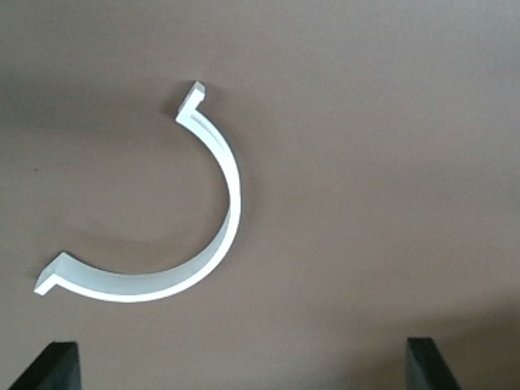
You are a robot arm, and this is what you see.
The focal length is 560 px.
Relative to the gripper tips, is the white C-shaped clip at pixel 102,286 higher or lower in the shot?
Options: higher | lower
higher

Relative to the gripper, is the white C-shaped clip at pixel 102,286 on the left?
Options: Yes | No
Yes

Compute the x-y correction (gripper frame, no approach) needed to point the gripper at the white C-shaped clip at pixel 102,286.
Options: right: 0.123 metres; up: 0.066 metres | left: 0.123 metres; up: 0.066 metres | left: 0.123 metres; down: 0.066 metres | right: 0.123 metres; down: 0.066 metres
left: 0.123 metres; down: 0.066 metres

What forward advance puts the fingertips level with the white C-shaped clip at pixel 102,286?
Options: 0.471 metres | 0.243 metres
0.243 metres

